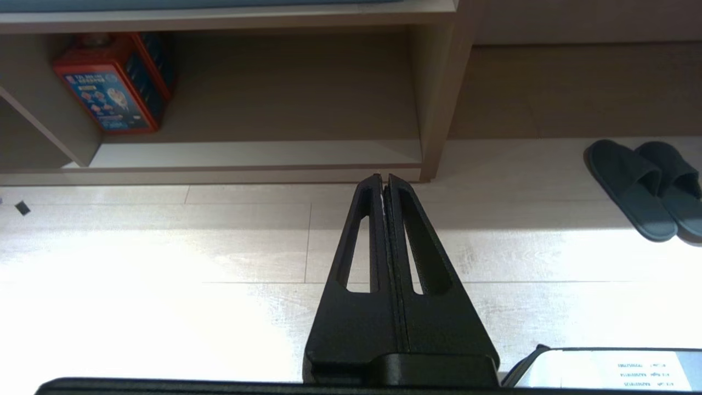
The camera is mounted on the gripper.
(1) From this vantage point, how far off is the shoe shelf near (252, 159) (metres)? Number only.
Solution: 0.825
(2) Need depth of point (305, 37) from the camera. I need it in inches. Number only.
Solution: 41.6
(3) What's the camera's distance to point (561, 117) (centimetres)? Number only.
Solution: 96.1
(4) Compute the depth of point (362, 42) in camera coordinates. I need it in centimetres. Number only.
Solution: 103.8
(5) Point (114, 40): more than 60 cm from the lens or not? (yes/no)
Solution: yes
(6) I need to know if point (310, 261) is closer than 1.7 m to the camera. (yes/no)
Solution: yes
